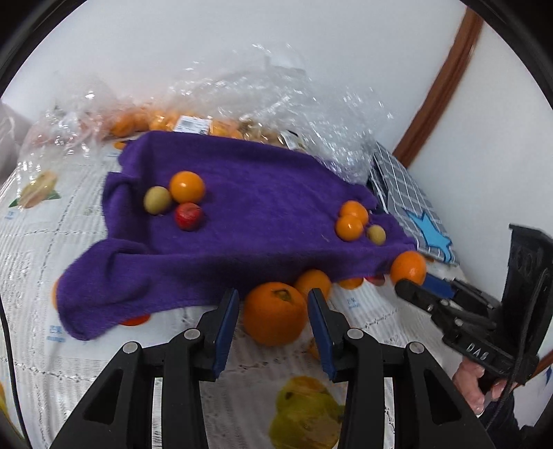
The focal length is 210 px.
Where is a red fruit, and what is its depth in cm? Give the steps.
Pixel: (188, 216)
Edge pixels: (182, 203), (195, 228)
Size in the image = √((195 − 182)² + (228 − 203)²) = 28 px
Physical size ≈ 2.3 cm
Distance from the camera = focal length × physical size / size in the image = 210 × 2.3 / 28 = 17.2 cm
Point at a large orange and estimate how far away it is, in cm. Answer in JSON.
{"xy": [274, 312], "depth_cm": 11.6}
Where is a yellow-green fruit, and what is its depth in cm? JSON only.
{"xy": [376, 234], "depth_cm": 25.3}
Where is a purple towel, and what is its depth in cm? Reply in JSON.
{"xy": [241, 214], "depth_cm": 21.2}
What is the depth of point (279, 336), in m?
0.117
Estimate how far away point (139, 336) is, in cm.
10.2
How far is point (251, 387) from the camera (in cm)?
10.7
